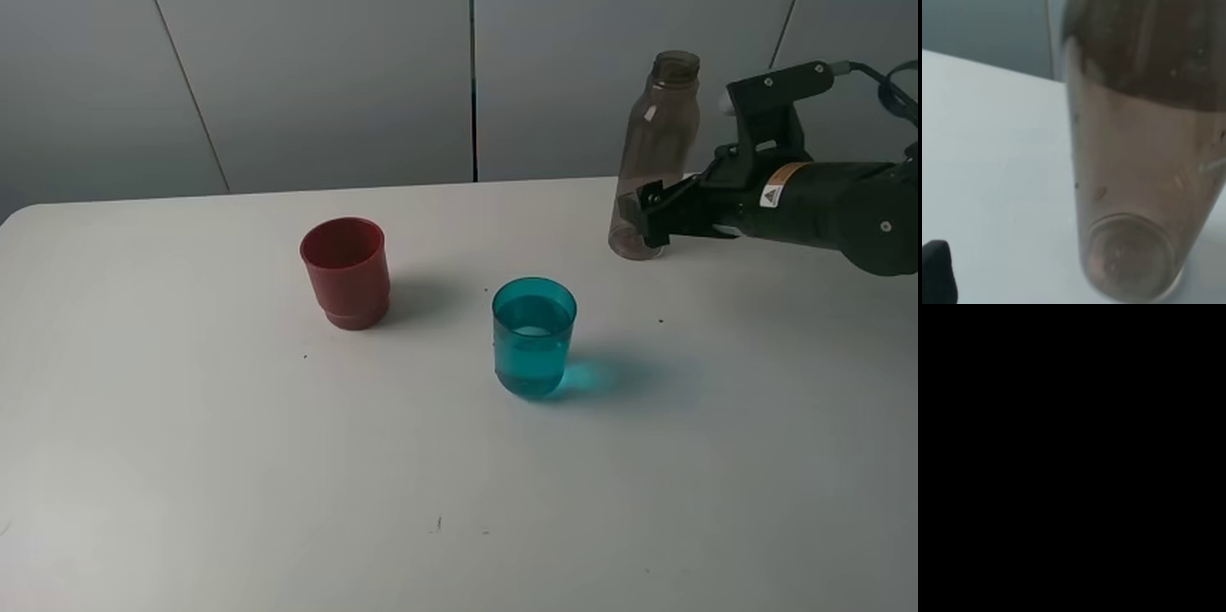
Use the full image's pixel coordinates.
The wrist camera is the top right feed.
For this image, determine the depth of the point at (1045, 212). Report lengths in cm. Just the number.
26.9
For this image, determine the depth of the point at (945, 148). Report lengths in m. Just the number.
0.301
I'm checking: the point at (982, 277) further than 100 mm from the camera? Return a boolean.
true
